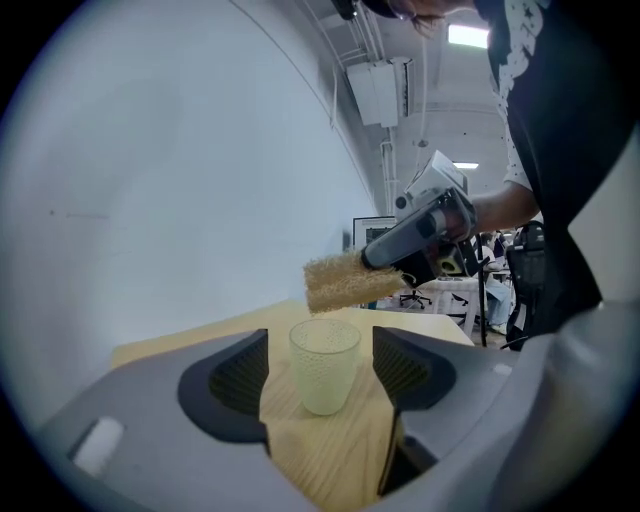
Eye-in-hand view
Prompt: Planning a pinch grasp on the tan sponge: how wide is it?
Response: Side to side, the width of the tan sponge is about 50 millimetres.

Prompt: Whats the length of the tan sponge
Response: From one end to the other, the tan sponge is roughly 85 millimetres.

